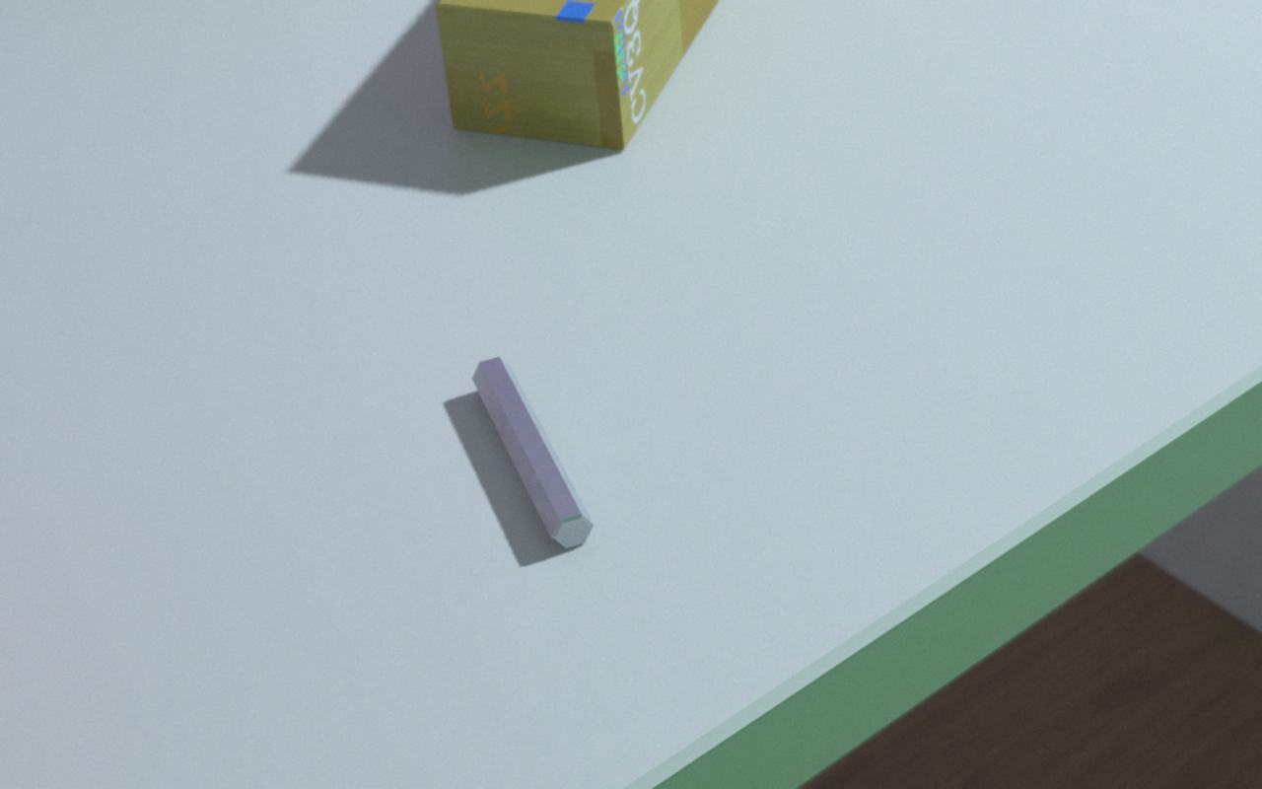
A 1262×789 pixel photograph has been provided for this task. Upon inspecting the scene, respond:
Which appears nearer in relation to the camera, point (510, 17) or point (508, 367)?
point (508, 367)

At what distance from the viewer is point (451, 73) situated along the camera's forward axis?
53.7cm

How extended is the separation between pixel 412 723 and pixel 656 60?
8.67 inches

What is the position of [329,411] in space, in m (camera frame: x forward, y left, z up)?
(0.461, 0.065, -0.004)

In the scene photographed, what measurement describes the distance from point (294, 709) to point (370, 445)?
76 mm

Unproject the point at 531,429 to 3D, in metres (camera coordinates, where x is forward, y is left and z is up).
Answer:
(0.439, 0.021, -0.007)

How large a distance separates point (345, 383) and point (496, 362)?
0.118ft

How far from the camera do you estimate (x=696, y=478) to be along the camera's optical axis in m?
0.435

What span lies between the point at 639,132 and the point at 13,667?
0.708 feet

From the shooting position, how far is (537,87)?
53.0 centimetres

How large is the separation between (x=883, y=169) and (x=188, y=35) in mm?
209

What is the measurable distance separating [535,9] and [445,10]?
0.023 metres

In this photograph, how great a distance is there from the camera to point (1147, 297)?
1.544ft

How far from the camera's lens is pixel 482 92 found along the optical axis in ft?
1.762

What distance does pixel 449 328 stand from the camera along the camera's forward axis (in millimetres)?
481

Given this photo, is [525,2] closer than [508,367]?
No

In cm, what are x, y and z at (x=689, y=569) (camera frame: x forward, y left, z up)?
(41.4, -1.1, -3.4)

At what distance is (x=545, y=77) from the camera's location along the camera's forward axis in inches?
20.77

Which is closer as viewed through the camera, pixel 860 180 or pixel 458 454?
pixel 458 454

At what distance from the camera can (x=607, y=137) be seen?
0.533 metres

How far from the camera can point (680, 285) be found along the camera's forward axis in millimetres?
488
